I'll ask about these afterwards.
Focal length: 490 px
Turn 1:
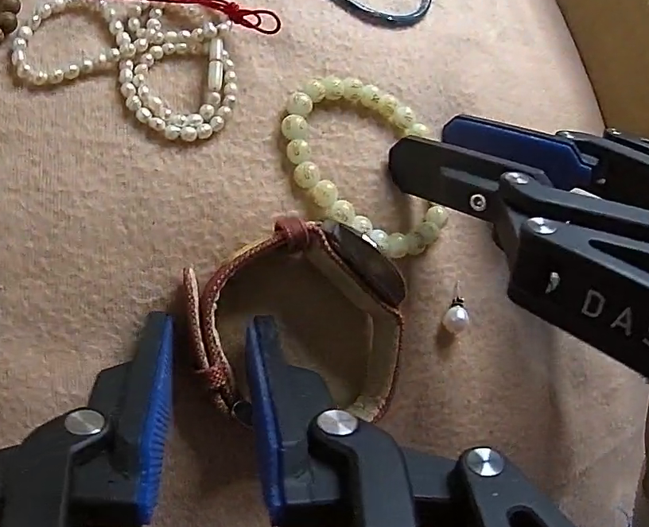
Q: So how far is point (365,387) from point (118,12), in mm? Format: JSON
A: {"result_mm": 138}
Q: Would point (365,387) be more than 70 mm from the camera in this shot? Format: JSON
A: {"result": true}
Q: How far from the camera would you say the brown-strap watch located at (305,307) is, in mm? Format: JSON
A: {"result_mm": 140}
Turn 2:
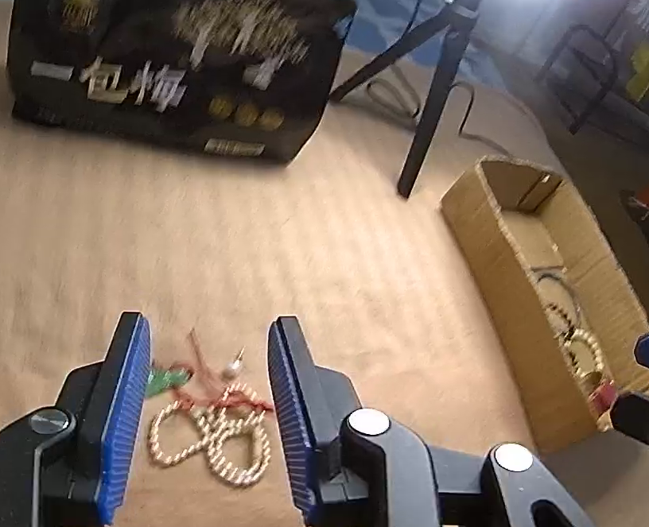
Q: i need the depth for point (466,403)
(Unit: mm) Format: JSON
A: {"result_mm": 348}
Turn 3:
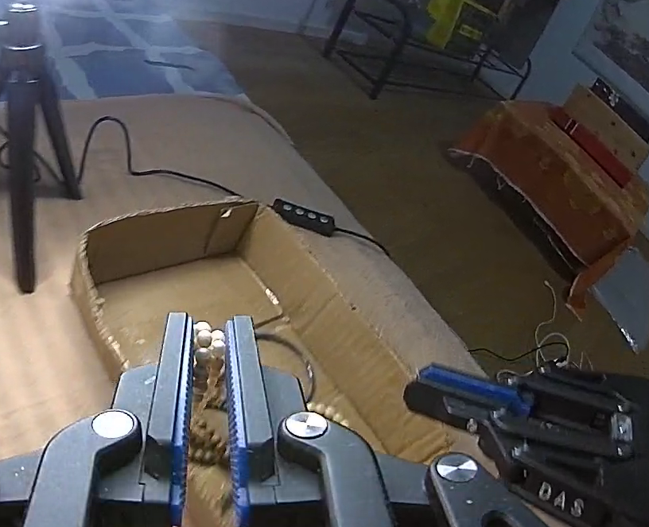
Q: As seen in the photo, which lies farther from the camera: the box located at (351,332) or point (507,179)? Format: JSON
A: {"result": "point (507,179)"}
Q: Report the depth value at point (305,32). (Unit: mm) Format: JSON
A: {"result_mm": 2090}
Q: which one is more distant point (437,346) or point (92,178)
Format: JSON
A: {"result": "point (437,346)"}
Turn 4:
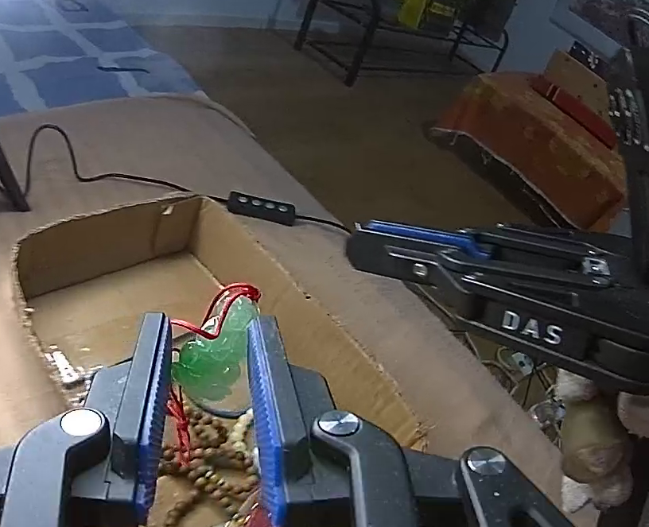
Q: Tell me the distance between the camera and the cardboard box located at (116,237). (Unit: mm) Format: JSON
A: {"result_mm": 343}
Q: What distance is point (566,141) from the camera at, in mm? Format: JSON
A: {"result_mm": 1436}
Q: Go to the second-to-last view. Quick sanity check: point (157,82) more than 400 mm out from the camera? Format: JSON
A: {"result": true}
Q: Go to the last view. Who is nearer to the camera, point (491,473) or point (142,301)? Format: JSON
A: {"result": "point (491,473)"}
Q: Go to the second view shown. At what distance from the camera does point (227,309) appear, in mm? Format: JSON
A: {"result_mm": 304}
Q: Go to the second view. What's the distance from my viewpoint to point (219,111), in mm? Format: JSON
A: {"result_mm": 343}
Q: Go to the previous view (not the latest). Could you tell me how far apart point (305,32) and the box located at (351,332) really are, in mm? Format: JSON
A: {"result_mm": 2042}
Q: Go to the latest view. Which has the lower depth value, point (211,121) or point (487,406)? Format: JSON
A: {"result": "point (487,406)"}
